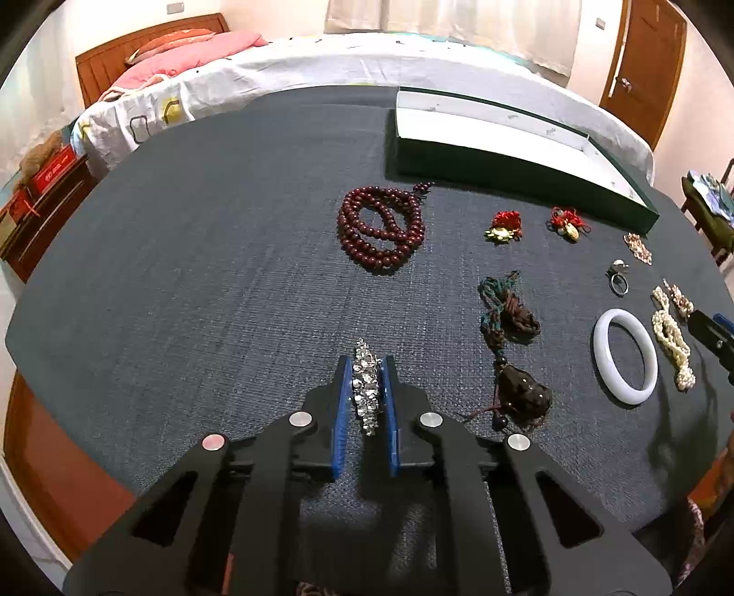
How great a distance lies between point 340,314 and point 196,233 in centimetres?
13.5

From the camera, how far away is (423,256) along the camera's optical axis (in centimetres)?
17.0

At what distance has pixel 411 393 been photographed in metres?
0.094

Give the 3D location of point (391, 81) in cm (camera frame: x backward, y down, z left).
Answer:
(-47.9, -46.3, -5.1)

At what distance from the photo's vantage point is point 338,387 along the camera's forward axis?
9.7 centimetres

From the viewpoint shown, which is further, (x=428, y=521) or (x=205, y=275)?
(x=205, y=275)

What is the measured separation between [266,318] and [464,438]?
0.114m

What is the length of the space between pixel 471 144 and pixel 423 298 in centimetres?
22.9

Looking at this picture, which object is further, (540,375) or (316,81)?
(316,81)

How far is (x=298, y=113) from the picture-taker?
1.069 ft

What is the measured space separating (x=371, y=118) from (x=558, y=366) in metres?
0.338

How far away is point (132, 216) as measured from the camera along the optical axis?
0.204 meters

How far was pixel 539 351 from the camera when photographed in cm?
13.4

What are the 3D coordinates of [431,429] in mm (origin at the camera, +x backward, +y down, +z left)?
(-72, 38, -18)

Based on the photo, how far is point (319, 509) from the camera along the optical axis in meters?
0.091

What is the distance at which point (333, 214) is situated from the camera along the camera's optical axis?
0.629 ft

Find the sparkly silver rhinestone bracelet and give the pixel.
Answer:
(366,390)

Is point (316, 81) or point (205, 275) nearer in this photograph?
point (205, 275)
